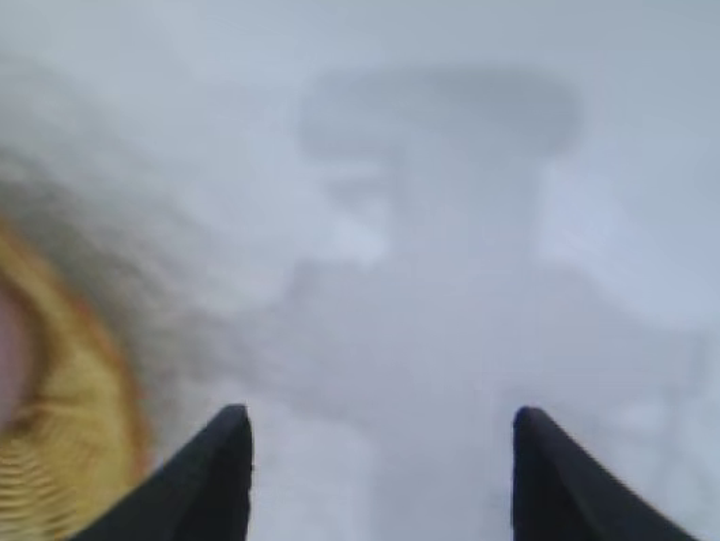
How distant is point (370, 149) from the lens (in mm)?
212

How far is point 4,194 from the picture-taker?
0.737ft

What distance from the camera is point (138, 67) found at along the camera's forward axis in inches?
8.50

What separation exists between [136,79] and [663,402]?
188mm

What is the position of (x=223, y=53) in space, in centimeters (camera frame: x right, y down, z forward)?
(-4.1, -6.5, 21.3)

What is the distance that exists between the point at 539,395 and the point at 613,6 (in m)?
0.12

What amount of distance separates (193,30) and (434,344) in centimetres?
12.0

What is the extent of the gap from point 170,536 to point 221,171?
0.15 m

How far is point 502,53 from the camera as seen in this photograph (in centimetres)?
20.5

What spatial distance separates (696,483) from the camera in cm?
21.2

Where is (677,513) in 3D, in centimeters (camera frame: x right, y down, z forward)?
(9.8, 7.5, 21.4)

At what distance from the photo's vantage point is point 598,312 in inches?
8.26

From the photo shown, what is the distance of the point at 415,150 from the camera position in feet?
0.69

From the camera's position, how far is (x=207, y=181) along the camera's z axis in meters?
0.22

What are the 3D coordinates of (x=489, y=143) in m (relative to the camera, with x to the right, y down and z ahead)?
(0.039, -0.038, 0.208)

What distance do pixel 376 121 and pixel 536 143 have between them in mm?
48

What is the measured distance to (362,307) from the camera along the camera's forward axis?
8.54 inches

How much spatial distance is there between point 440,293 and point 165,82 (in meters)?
0.10
